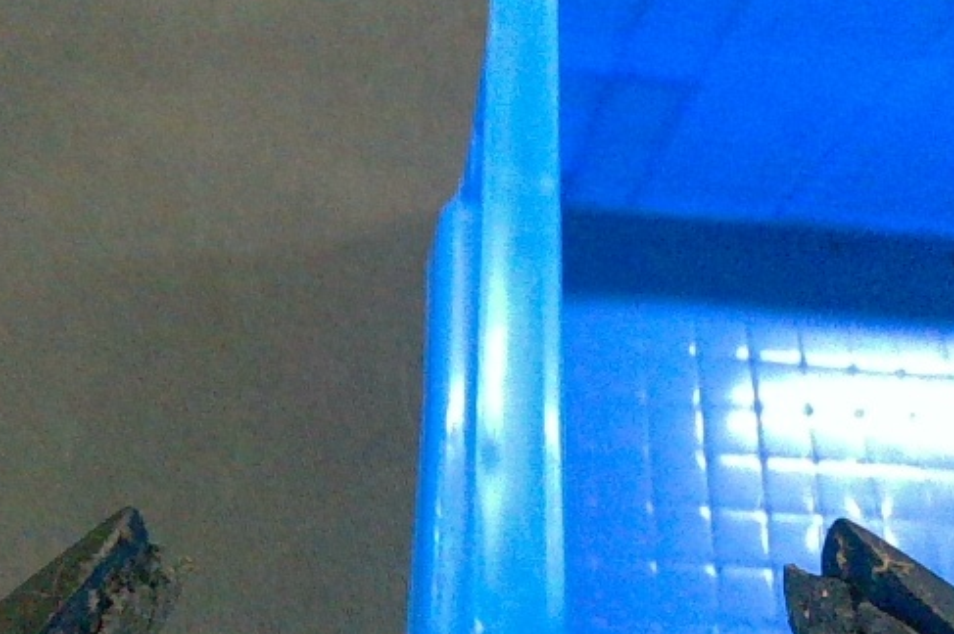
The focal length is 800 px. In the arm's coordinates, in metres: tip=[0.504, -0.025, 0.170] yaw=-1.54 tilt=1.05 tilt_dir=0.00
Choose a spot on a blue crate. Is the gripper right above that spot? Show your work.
Blue crate: pixel (731, 271)
Going straight down, the gripper lands at: (484, 573)
Error right in the picture ≈ 0.126 m
Error up in the picture ≈ 0.162 m
Picture right, in the arm's axes = (cos(yaw), sin(yaw)) = (cos(-1.54), sin(-1.54)) = (0.031, -1.000)
Picture up, in the arm's axes = (-sin(yaw), cos(yaw)) = (1.000, 0.031)
Move = error right * picture right + error up * picture up = 0.126 * (0.031, -1.000) + 0.162 * (1.000, 0.031) = (0.166, -0.121) m
Goal = tip + move = (0.504, -0.025) + (0.166, -0.121) = (0.670, -0.146) m
Distance to move = sqrt(0.166^2 + (-0.121)^2) = 0.205 m
Lined up (within 0.02 m)? 0.205 >= 0.02, so no
